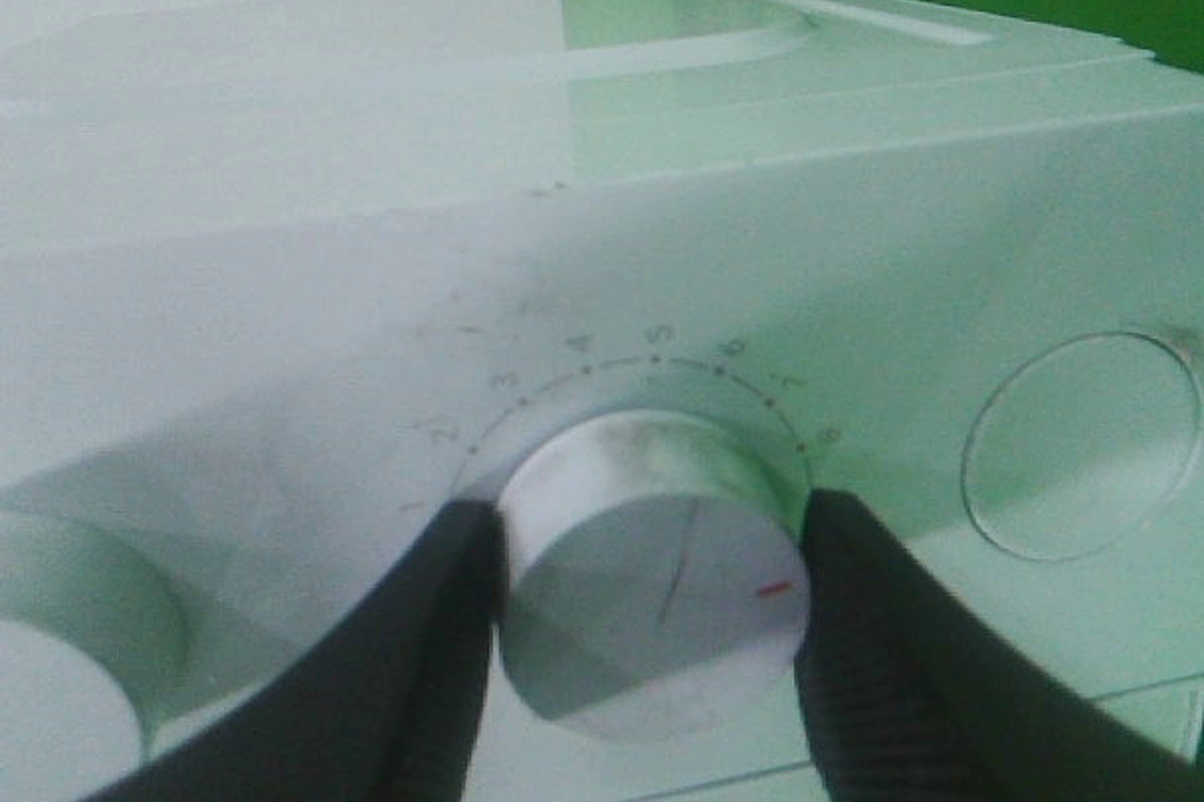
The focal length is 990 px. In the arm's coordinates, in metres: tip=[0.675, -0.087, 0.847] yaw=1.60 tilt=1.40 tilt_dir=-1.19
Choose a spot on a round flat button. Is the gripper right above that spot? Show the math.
Round flat button: pixel (1080, 444)
Going straight down, the gripper lands at: (635, 578)
Gap right in the picture ~ -0.009 m, after correcting for the viewing angle (in raw pixels, the point is right of the landing spot)
Gap up in the picture ~ 0.003 m
Picture right, in the arm's axes = (cos(yaw), sin(yaw)) = (cos(1.60), sin(1.60)) = (-0.029, 1.000)
Picture up, in the arm's axes = (-sin(yaw), cos(yaw)) = (-1.000, -0.029)
Move = gap right * picture right + gap up * picture up = -0.009 * (-0.029, 1.000) + 0.003 * (-1.000, -0.029) = (-0.003, -0.009) m
New position = tip + move = (0.675, -0.087) + (-0.003, -0.009) = (0.672, -0.096) m
Distance to move = sqrt((-0.003)**2 + (-0.009)**2) = 0.009 m
Lined up (within 0.02 m)? 0.009 < 0.02, so yes
